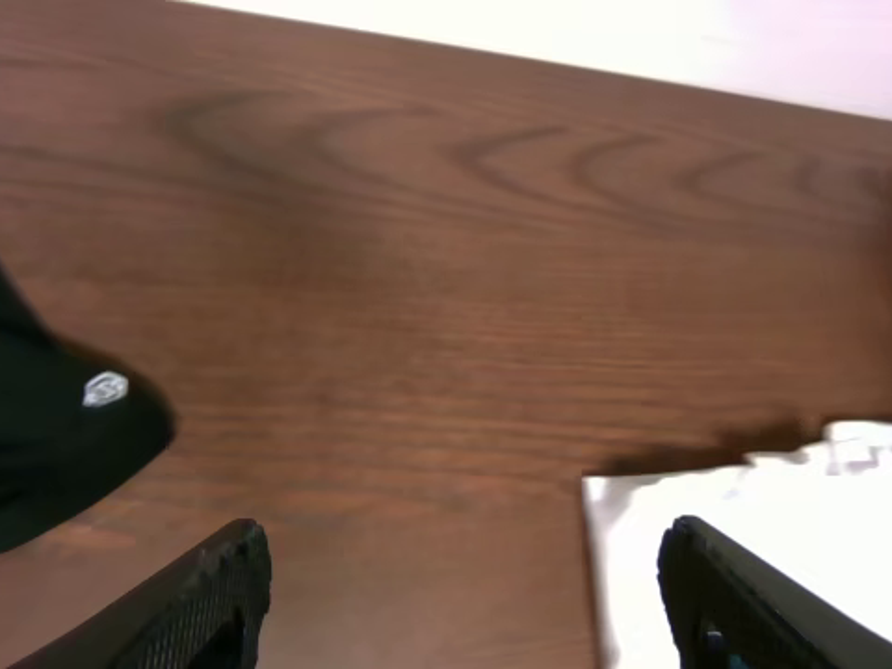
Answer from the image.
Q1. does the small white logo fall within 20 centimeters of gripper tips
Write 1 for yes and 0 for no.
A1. 0

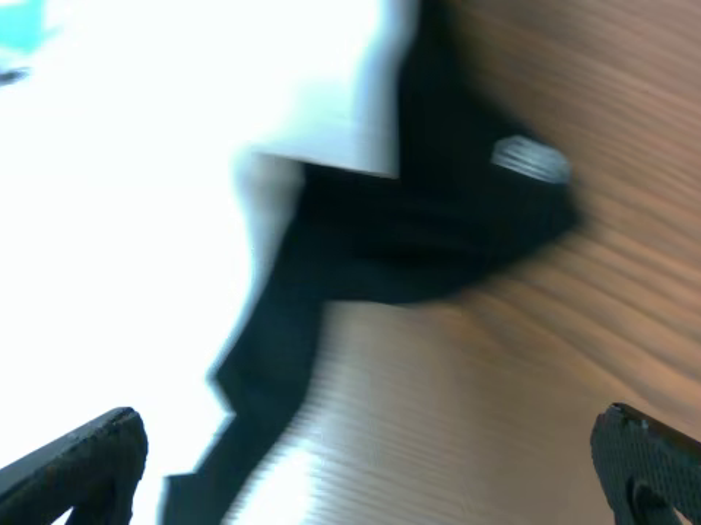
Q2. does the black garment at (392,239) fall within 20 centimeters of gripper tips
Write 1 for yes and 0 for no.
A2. 1

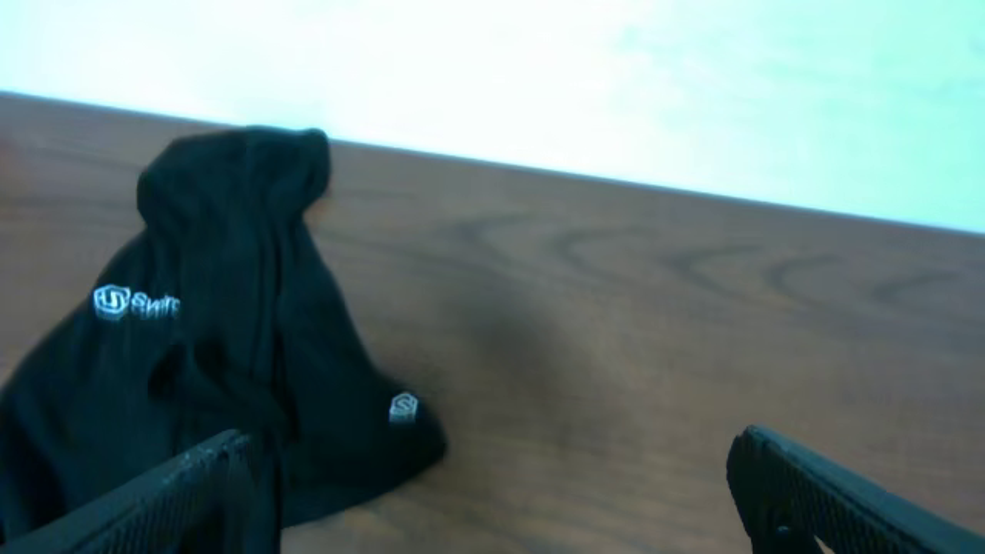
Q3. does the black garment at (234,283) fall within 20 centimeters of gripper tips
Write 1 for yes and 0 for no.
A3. 0

